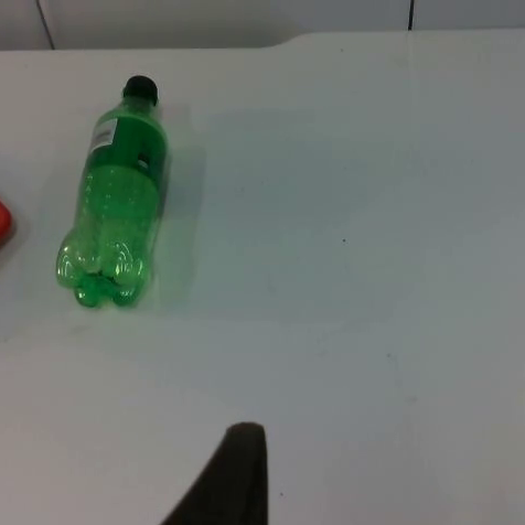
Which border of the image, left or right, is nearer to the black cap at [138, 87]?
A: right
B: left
B

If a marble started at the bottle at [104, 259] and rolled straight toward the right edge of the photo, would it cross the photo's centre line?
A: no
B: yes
B

